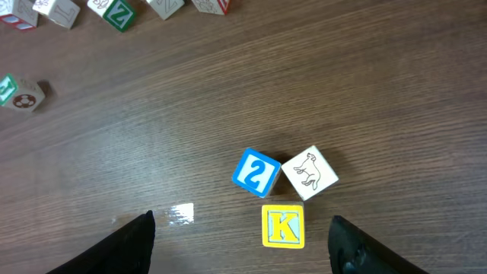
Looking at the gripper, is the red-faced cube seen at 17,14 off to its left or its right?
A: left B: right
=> A
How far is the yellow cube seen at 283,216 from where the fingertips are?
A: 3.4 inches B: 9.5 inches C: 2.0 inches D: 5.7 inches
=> A
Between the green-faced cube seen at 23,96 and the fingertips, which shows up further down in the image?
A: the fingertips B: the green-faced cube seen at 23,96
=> A
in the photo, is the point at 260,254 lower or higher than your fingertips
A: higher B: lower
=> B
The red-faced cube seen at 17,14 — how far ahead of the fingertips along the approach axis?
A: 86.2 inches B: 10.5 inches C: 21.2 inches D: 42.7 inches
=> B
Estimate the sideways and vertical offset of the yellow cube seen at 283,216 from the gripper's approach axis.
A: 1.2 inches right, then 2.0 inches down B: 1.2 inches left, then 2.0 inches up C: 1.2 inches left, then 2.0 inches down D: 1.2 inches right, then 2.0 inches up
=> A
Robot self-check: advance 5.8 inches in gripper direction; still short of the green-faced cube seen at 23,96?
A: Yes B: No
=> A
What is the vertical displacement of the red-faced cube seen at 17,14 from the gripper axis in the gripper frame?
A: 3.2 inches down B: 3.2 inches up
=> B
